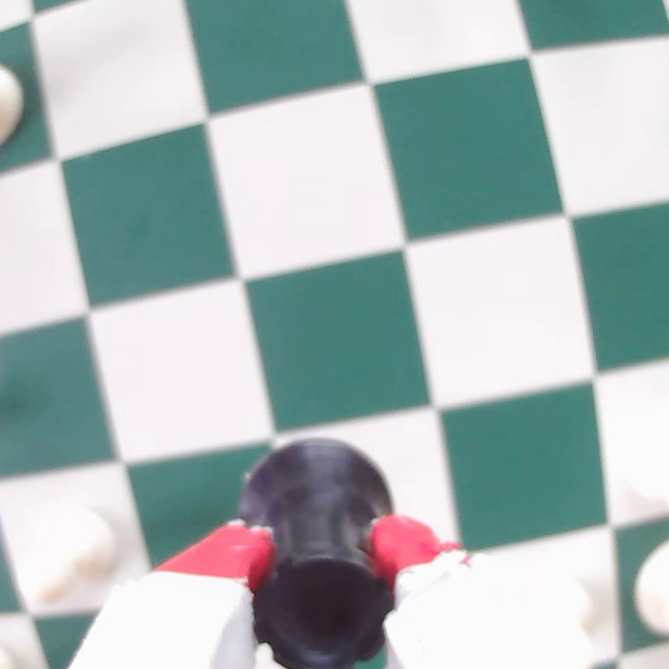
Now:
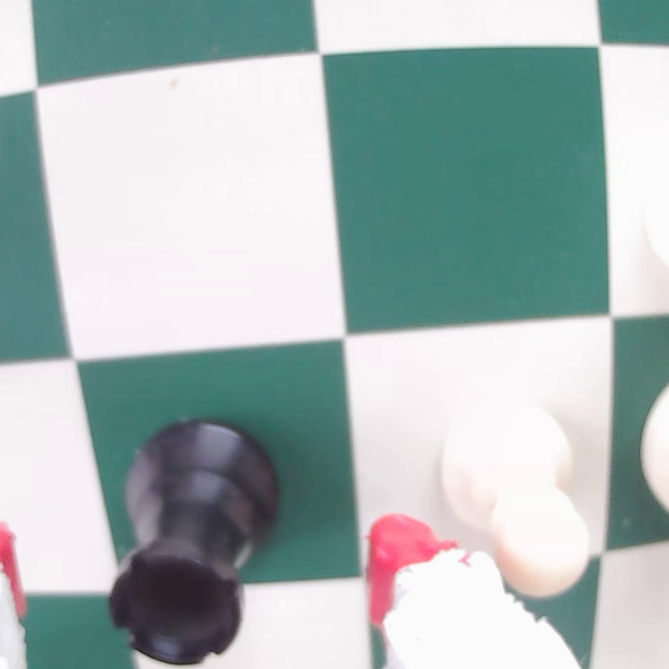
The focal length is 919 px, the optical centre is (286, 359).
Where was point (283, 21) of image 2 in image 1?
[414, 387]
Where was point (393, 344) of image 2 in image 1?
[488, 556]
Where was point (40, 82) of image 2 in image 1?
[277, 428]
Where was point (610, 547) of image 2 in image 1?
[623, 652]
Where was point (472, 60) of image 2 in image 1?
[521, 396]
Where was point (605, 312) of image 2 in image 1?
[607, 523]
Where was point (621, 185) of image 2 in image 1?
[611, 452]
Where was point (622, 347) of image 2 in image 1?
[619, 541]
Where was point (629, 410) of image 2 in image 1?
[626, 575]
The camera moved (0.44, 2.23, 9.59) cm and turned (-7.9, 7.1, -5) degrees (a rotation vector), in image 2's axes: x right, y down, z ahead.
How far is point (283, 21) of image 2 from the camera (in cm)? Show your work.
Match in image 1: (414, 387)
Lens distortion: too large to triangulate
Estimated depth ~ 10.9 cm
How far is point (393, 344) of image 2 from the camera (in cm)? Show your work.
Match in image 1: (488, 556)
Lens distortion: too large to triangulate
Estimated depth ~ 12.2 cm
